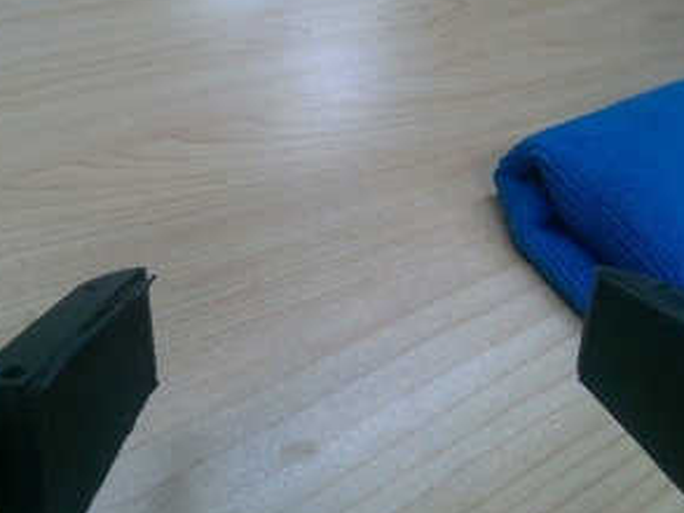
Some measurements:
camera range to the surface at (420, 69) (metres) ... 0.242
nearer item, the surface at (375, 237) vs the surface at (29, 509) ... surface at (29, 509)
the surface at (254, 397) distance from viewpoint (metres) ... 0.137
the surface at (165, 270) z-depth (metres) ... 0.155
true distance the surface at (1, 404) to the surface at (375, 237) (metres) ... 0.132
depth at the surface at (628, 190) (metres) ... 0.168
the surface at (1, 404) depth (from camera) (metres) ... 0.058
